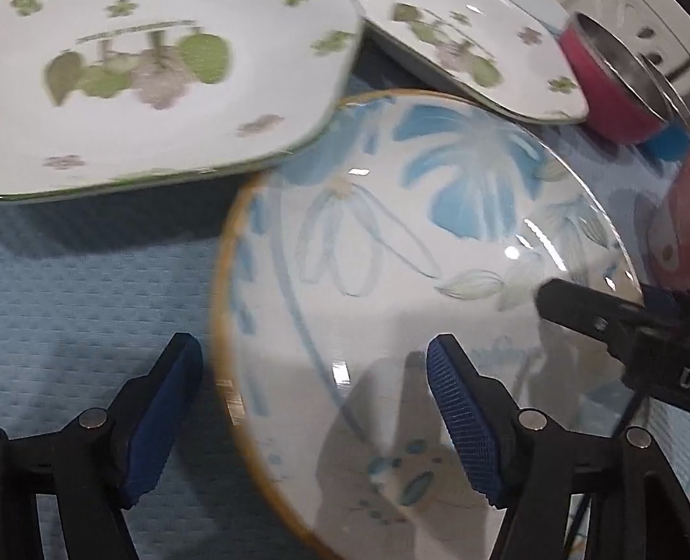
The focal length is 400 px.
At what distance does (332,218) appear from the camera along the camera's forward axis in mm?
142

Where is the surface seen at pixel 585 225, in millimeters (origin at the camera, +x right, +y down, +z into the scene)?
(128, -25, 180)

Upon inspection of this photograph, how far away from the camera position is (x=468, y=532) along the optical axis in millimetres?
114

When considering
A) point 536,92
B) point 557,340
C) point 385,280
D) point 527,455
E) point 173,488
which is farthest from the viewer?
point 536,92

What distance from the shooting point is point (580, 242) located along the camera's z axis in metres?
0.181

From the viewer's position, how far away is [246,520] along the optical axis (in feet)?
0.346

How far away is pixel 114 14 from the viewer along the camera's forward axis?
5.68 inches

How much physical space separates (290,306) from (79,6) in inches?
7.56

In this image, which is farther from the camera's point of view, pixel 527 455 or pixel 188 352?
pixel 188 352

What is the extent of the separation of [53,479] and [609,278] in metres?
0.233

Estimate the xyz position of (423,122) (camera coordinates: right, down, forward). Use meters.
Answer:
(0.035, -0.068, 0.161)

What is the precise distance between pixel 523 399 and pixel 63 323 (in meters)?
0.175

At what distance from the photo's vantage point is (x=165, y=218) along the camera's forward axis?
0.128 m

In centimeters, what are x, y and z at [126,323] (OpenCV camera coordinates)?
(-6.9, 1.6, 11.2)

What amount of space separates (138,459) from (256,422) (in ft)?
0.109

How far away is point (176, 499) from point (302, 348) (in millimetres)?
64

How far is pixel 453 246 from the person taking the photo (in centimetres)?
16.3

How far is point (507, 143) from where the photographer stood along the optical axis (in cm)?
17.6

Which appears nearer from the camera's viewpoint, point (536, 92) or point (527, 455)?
point (527, 455)

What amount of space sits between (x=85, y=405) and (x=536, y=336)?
17.8 cm

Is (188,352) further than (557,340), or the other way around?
(557,340)

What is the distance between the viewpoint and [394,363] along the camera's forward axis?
0.138 metres

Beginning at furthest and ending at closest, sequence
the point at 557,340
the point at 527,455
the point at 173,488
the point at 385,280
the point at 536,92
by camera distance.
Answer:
1. the point at 536,92
2. the point at 557,340
3. the point at 385,280
4. the point at 173,488
5. the point at 527,455
